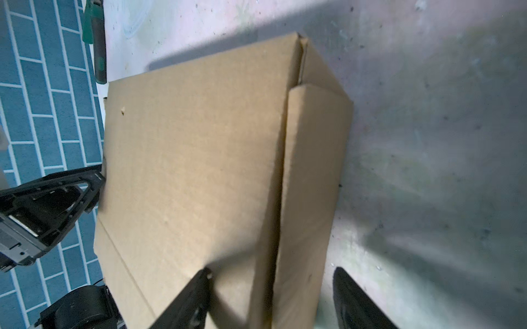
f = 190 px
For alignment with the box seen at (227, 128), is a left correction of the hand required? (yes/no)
yes
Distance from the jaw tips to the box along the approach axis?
0.021 metres
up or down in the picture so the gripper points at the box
up
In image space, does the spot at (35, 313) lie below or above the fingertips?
below
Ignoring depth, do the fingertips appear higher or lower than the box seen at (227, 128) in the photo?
lower
